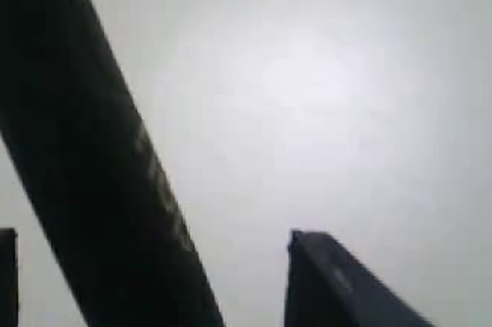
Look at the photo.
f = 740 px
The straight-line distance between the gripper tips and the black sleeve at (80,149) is 4 cm.
